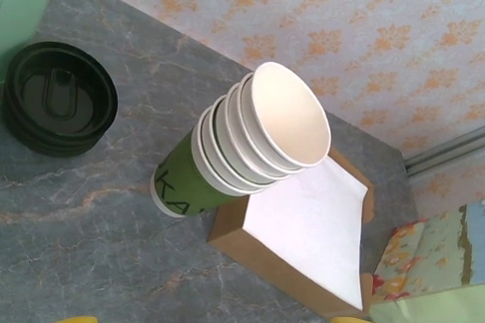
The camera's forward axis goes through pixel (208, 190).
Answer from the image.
Prompt: Relative to the camera, what is the 3D location of the black lid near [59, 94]? Give three values in cm along the axes x forward, y left, z up.
Response: (33.6, 12.8, 8.3)

